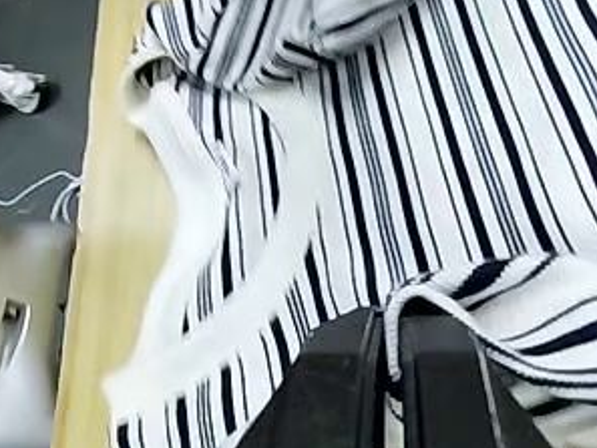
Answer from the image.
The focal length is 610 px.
Camera-wise, the surface at column 286, row 424 or the surface at column 228, row 404, which is closer?
Answer:
surface at column 286, row 424
Camera-wise, the surface at column 577, row 89 or the surface at column 250, row 272, which is closer?
Answer:
surface at column 577, row 89
Camera-wise, the surface at column 495, row 199 or the surface at column 85, row 402, which is closer?
Answer:
surface at column 495, row 199
